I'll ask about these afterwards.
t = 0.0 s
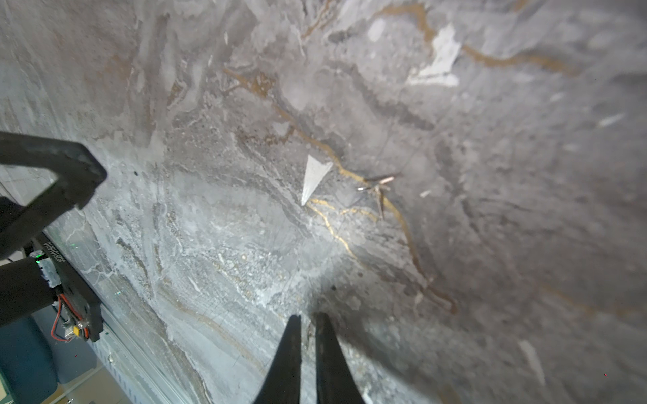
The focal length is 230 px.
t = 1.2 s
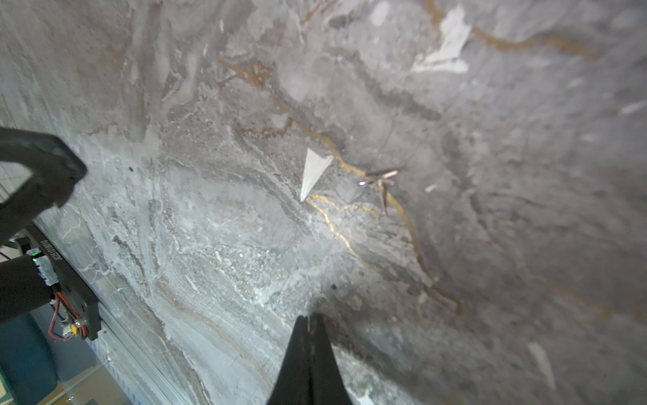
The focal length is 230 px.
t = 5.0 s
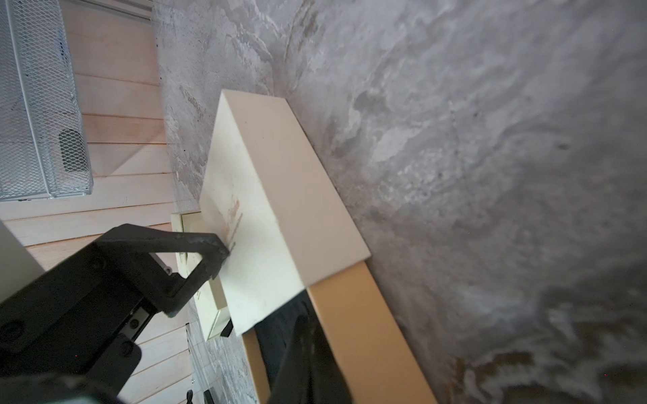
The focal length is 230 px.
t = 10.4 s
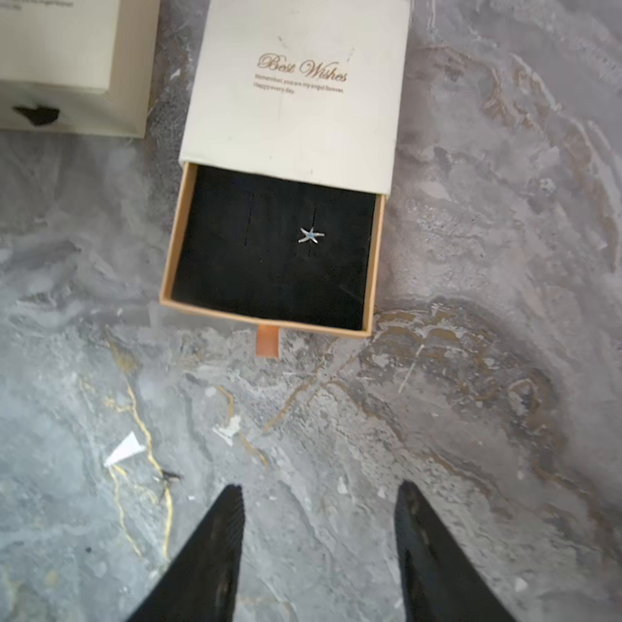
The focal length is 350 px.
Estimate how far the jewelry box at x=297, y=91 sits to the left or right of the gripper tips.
Left by 1.3 cm
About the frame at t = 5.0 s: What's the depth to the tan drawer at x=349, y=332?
7.4 cm
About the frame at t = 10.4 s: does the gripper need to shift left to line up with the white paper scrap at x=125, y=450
Yes
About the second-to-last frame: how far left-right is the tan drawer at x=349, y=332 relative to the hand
Right by 1.2 cm
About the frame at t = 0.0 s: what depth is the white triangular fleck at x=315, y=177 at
8.6 cm
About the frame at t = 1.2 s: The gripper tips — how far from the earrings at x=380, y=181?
6.5 cm
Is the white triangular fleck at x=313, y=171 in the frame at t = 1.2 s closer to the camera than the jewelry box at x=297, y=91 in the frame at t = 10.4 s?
Yes
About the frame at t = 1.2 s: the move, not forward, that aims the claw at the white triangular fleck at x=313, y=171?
Right by 0.0 cm, up by 6.0 cm
